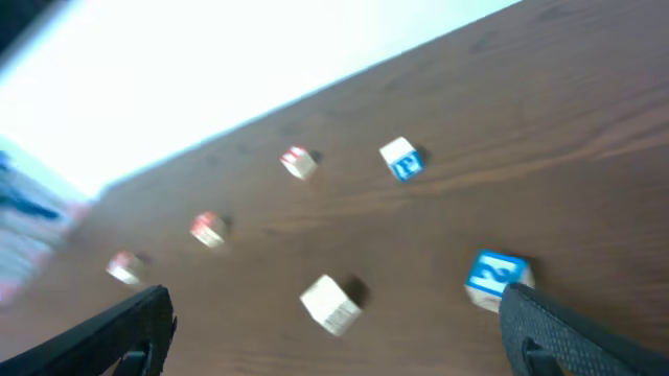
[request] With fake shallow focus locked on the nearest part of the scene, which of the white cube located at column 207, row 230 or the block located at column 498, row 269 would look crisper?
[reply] the block
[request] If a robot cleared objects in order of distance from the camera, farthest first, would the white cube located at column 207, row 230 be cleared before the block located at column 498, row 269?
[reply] yes
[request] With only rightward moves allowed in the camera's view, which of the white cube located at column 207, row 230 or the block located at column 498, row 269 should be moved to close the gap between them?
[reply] the white cube
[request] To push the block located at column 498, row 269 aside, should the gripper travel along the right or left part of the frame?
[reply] right
